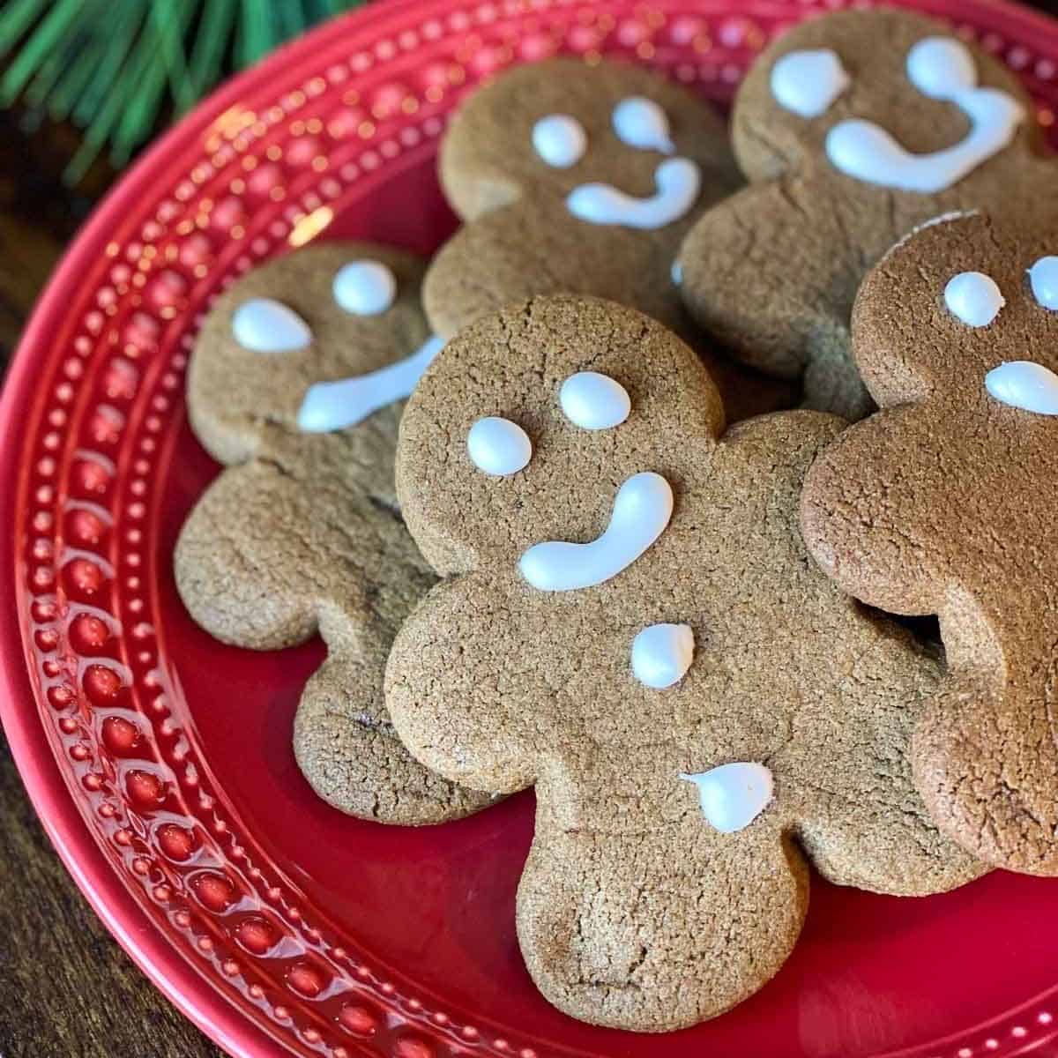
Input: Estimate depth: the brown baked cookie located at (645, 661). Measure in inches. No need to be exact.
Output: roughly 9 inches
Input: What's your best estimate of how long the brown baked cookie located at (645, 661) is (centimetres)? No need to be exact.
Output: roughly 9 centimetres
